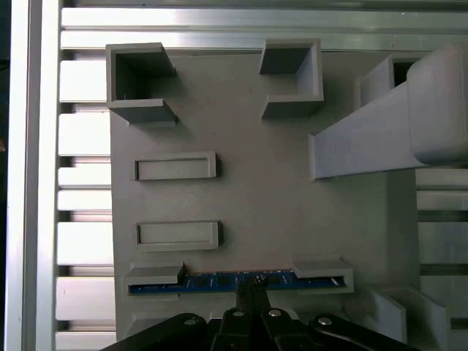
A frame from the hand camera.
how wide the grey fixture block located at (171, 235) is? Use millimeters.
18mm
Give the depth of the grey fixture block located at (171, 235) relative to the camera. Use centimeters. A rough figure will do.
19cm
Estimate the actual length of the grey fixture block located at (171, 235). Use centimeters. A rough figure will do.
5cm
